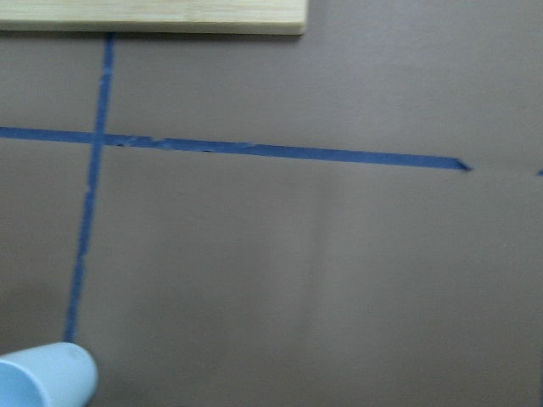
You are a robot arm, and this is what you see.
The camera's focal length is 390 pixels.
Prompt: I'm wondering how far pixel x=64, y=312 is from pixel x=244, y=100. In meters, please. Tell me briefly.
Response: roughly 0.239m

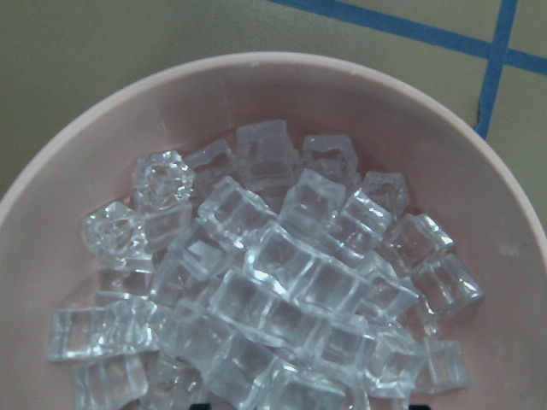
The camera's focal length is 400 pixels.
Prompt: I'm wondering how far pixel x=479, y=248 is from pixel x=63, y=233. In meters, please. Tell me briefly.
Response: roughly 0.167m

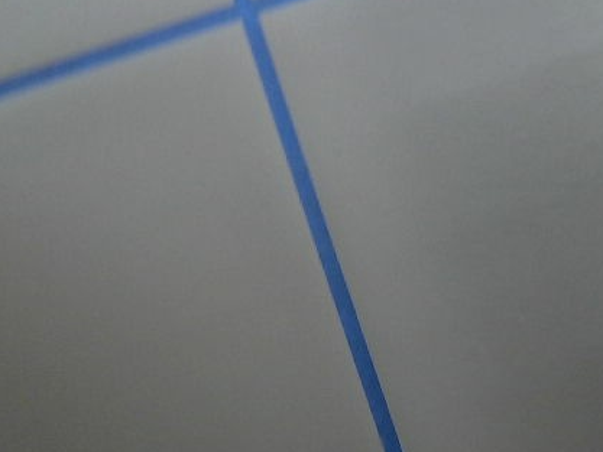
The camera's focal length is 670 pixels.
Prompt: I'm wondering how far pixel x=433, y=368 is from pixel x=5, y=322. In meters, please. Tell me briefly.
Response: roughly 0.240m

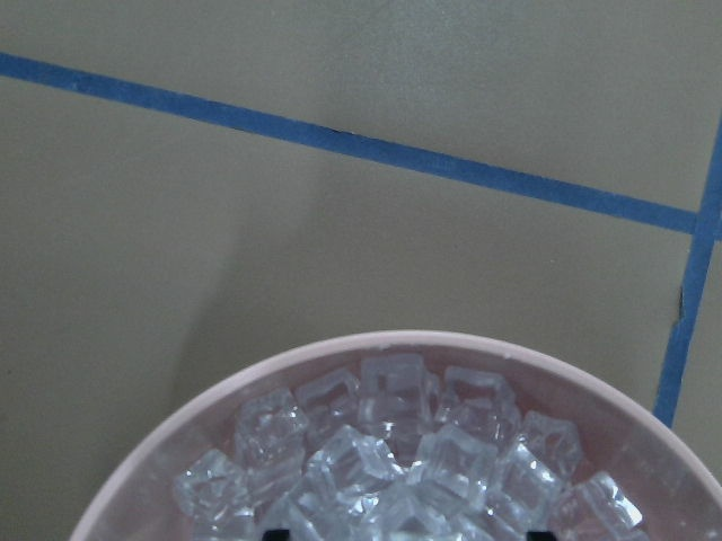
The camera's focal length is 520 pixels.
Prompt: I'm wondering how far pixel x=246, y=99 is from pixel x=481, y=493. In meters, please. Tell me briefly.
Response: roughly 0.186m

